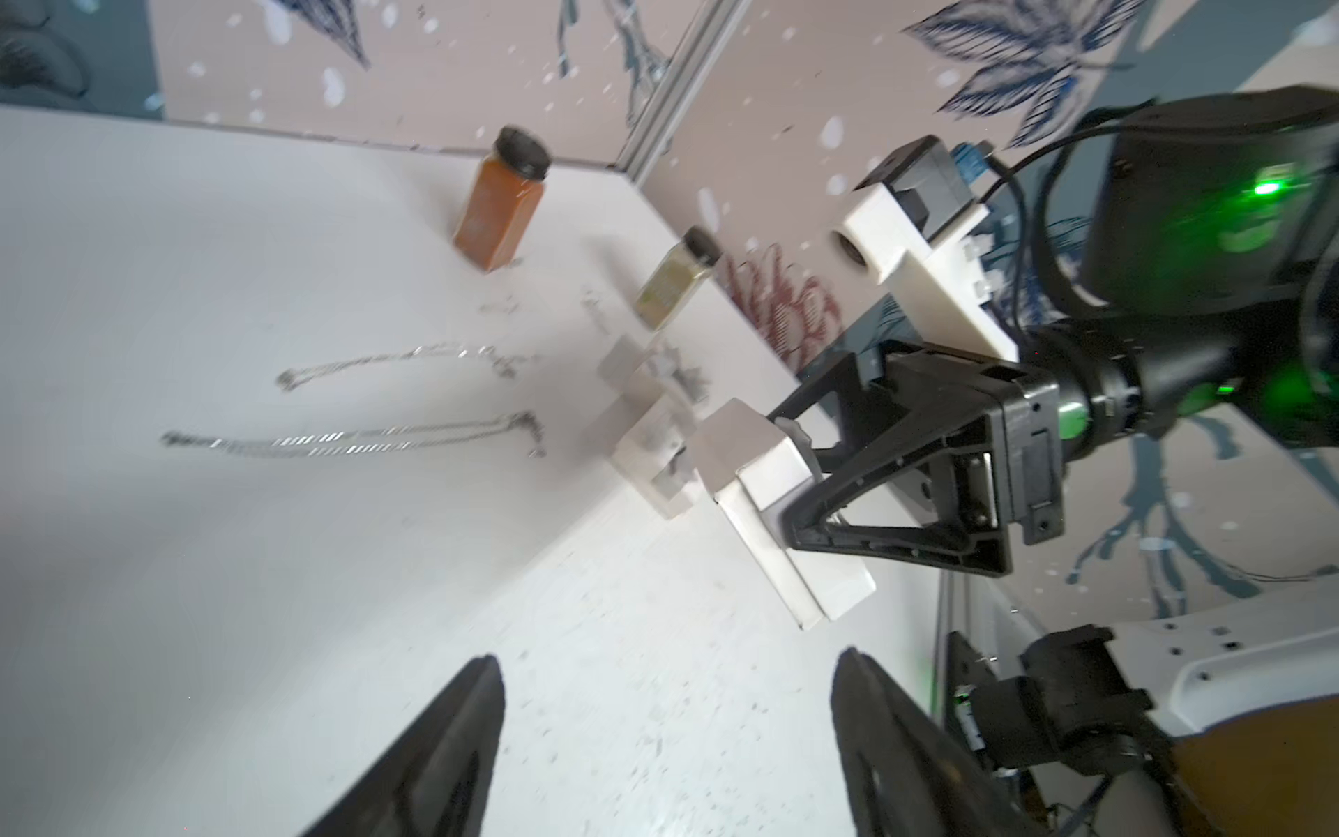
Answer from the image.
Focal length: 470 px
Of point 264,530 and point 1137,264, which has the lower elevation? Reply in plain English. The one that's lower is point 264,530.
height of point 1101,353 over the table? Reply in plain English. Relative to the table, the height of point 1101,353 is 10.8 inches.
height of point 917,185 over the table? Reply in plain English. Point 917,185 is 10.5 inches above the table.
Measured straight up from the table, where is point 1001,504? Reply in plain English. Measured up from the table, point 1001,504 is at 8.9 inches.
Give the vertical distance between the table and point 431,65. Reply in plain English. Point 431,65 is 2.2 inches above the table.
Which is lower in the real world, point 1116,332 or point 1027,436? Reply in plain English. Of point 1116,332 and point 1027,436, point 1027,436 is lower.
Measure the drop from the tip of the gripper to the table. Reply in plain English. The tool tip's height over the table is 7.4 inches.
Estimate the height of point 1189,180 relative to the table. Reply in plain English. Measured up from the table, point 1189,180 is at 12.7 inches.
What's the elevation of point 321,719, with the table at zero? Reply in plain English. Measured up from the table, point 321,719 is at 0.0 inches.
